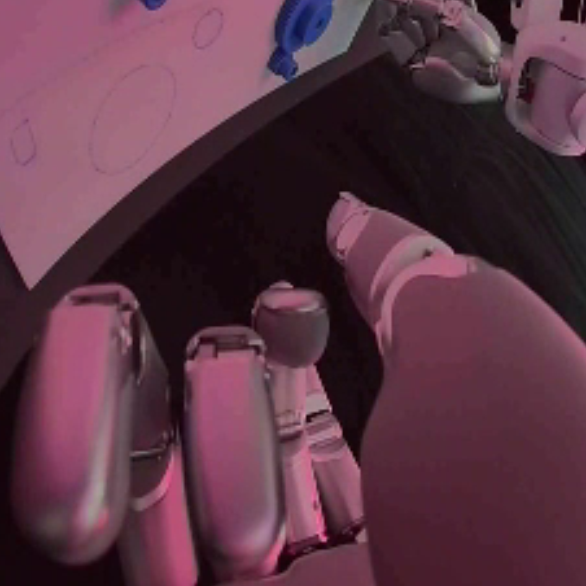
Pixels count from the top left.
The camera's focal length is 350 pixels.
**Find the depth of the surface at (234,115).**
~31.9 cm

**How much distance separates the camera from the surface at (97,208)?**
~21.9 cm

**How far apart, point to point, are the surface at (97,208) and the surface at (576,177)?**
~254.4 cm

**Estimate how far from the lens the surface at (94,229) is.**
~24.1 cm

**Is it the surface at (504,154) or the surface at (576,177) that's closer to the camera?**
the surface at (504,154)

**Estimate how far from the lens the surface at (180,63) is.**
~20.1 cm

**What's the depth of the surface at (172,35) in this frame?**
~17.8 cm

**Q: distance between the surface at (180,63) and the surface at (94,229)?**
~11.1 cm

